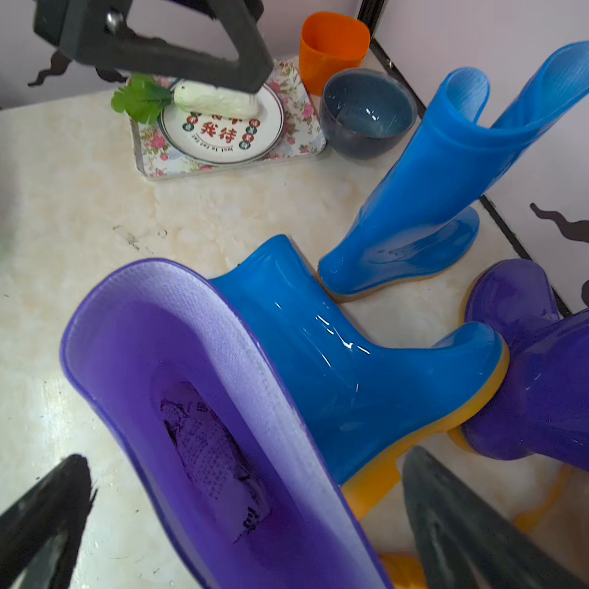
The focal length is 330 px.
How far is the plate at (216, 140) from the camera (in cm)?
51.9
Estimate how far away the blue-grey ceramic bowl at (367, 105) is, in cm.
52.1
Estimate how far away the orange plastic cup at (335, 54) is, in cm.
55.7
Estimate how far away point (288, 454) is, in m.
0.13
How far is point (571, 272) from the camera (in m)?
0.46
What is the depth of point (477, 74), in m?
0.20
